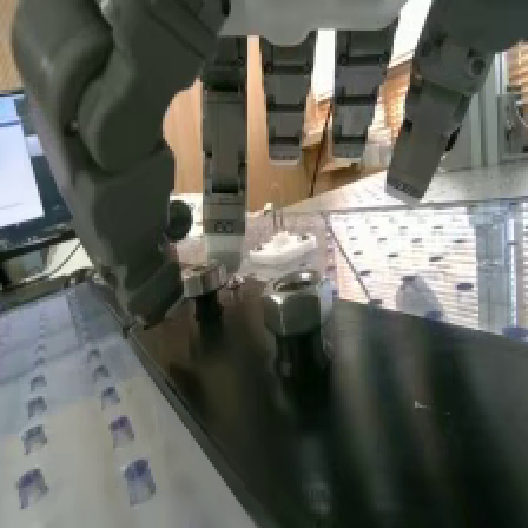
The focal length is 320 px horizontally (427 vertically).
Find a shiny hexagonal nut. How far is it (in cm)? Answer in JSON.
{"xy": [300, 302], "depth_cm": 8.6}
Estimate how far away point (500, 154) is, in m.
0.377
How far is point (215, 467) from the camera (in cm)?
7.8
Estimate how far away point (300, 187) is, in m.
3.327
